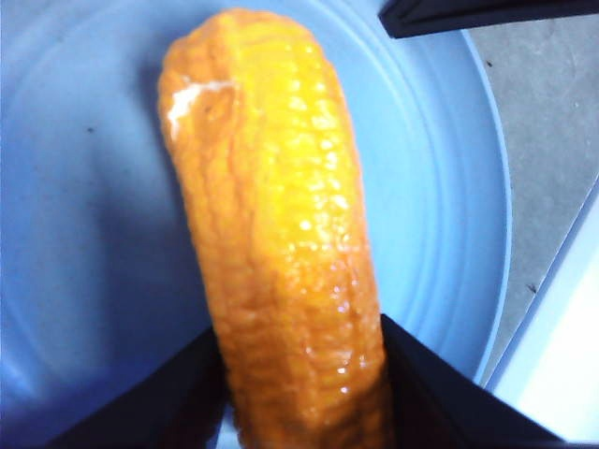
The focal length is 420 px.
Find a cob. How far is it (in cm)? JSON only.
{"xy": [281, 234], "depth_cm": 9.7}
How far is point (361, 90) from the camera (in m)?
0.177
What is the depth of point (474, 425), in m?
0.070
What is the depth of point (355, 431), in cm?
9.2
